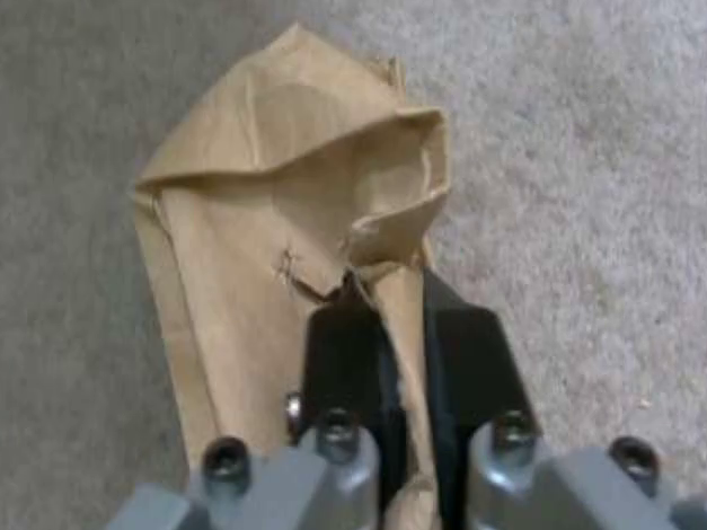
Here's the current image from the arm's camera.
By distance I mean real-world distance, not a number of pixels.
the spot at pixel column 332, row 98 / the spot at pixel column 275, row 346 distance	5 cm
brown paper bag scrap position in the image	column 284, row 199
